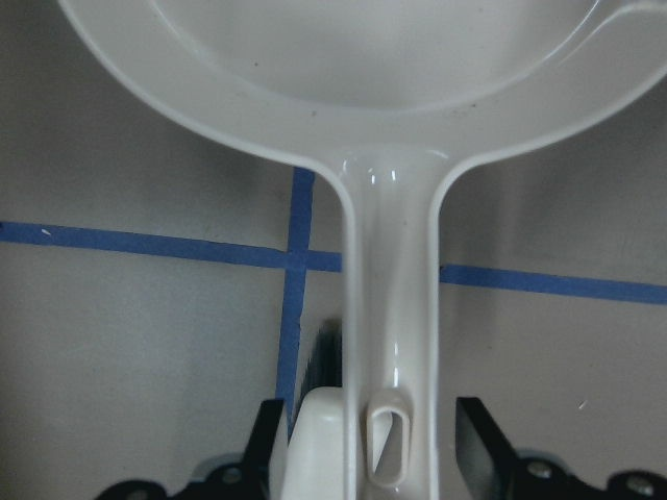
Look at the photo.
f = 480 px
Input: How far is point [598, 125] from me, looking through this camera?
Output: About 8.1 in.
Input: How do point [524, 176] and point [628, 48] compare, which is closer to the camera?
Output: Point [628, 48] is nearer the lens.
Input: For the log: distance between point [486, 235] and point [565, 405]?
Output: It comes to 4.2 in.
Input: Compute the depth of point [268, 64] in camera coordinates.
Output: Its depth is about 7.7 in.
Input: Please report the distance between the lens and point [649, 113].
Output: Around 8.0 in.
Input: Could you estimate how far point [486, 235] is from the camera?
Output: Roughly 8.7 in.
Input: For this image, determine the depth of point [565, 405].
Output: Estimated at 9.9 in.
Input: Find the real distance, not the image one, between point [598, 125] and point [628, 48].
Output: About 1.8 in, straight-line.
